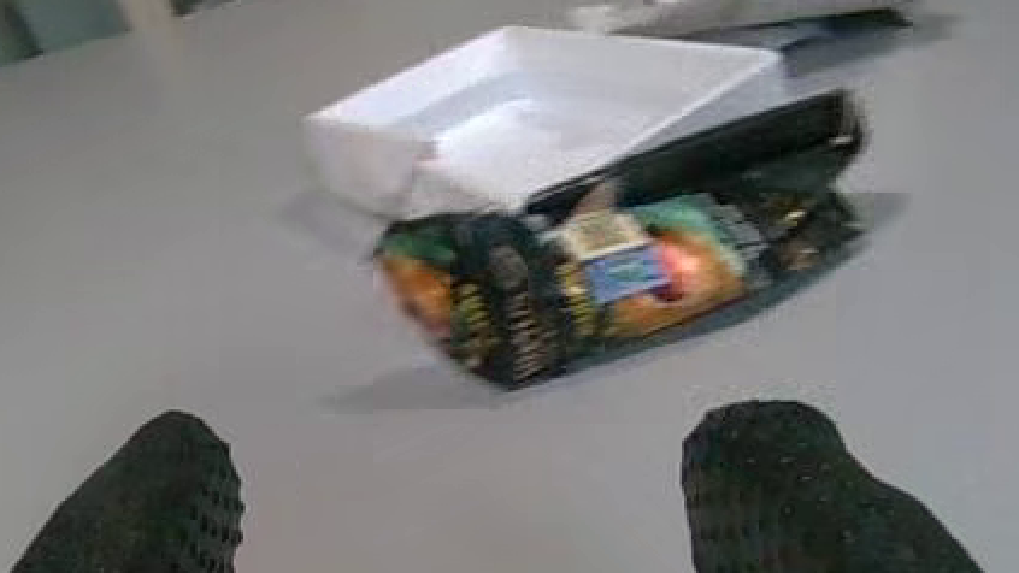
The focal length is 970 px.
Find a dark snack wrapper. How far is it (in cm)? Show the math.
Position in the image: (707, 227)
Edges: (415, 318), (834, 191)
Span in the image = √((834 − 415)² + (318 − 191)²) = 438 px
Real span ≈ 10.9 cm
Depth = focal length × real span ÷ span in the image = 970 × 10.9 ÷ 438 = 24.1 cm
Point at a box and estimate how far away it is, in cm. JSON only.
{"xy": [521, 109], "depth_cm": 39.5}
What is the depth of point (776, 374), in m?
0.220
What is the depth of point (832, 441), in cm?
8.4
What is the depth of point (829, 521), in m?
0.073
